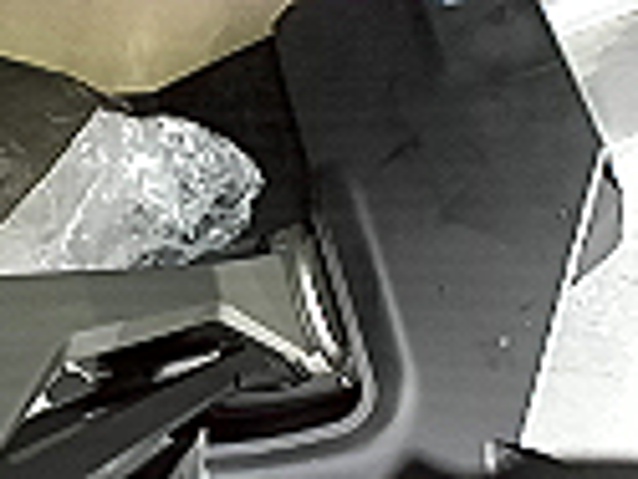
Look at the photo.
Looking at this photo, what's the depth of the point at (467, 374) in cm? Roughly is fine. Approximately 36 cm.
Between the point at (119, 231) and the point at (349, 160), how much farther out is the latter in cm? Roughly is fine. Approximately 11 cm.
Which sits in front relative to the camera, the point at (329, 38) or the point at (533, 313)? The point at (533, 313).
Can you tell how far the point at (635, 313) is from the camera in cm? Roughly is fine. Approximately 60 cm.
Tell me how far it is between the point at (349, 160) and the point at (119, 231). In cm, please. Roughly is fine. Approximately 20 cm.
I want to know how far the point at (630, 298) is from the camera. In cm, please. Roughly is fine. Approximately 61 cm.
How far from the point at (467, 374) is the point at (630, 298) in cm? Roughly is fine. Approximately 37 cm.
